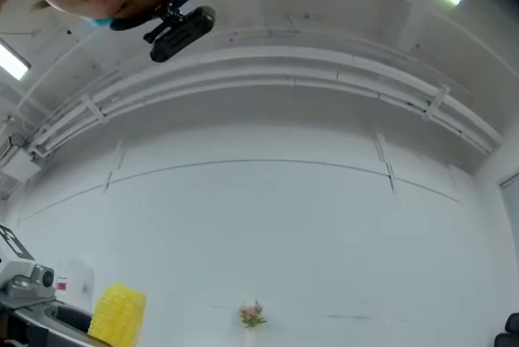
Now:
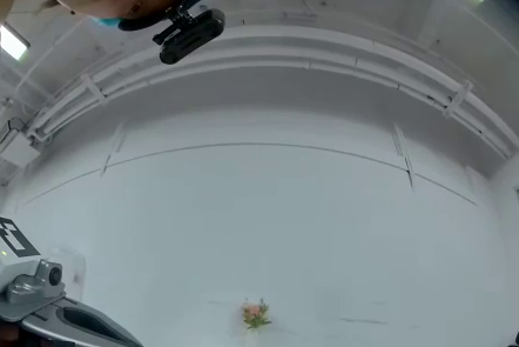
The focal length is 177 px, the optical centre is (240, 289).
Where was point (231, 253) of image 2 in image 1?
[229, 261]
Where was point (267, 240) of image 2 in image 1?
[259, 249]
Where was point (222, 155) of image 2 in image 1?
[217, 172]
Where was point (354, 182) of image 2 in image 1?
[337, 192]
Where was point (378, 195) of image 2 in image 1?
[360, 202]
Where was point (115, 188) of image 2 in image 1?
[119, 204]
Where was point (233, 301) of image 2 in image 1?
[232, 304]
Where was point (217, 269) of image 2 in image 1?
[217, 277]
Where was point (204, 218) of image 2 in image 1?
[203, 231]
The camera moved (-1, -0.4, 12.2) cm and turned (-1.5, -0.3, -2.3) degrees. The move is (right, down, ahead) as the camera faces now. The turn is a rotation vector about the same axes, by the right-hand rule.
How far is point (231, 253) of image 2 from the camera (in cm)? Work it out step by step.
Match in image 1: (229, 261)
Lens distortion: small
Without the rotation = (229, 261) rotated by (1.5, 0.3, 2.3) degrees = (231, 256)
Parallax in y = 256 − 253 = 3 px, too small to triangulate
Depth by eye ≈ 97.2 cm
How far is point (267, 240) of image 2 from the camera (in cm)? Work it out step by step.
Match in image 1: (259, 249)
Lens distortion: small
Without the rotation = (259, 249) rotated by (1.5, 0.3, 2.3) degrees = (262, 245)
Parallax in x = 262 − 267 = -5 px, too small to triangulate
Depth by eye ≈ 94.8 cm
